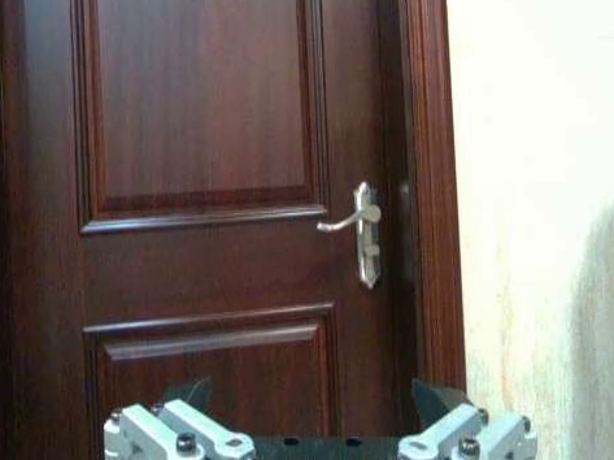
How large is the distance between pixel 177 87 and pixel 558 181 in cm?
68.5

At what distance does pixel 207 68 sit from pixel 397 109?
1.140ft

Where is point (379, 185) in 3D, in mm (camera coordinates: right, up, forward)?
(140, 64, 811)

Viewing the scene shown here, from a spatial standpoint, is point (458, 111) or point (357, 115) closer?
point (458, 111)

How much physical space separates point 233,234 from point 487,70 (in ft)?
1.614

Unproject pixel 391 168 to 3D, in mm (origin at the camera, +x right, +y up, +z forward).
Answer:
(157, 86, 788)

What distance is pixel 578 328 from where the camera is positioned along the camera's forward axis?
74.8cm

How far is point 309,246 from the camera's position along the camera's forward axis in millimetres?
785

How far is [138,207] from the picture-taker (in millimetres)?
737

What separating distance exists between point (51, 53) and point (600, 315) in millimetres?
1017

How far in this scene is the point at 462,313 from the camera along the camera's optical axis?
69.7 centimetres

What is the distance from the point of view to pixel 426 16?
717 mm

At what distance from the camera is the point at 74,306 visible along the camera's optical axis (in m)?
0.710

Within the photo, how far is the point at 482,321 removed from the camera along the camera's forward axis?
2.369 ft

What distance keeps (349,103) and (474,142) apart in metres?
0.227

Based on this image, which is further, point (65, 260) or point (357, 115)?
point (357, 115)

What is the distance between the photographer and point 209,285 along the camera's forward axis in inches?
29.59

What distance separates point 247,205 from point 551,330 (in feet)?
1.824

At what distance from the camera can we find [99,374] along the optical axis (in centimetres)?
71.3

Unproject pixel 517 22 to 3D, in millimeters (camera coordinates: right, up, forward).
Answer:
(369, 272, 758)
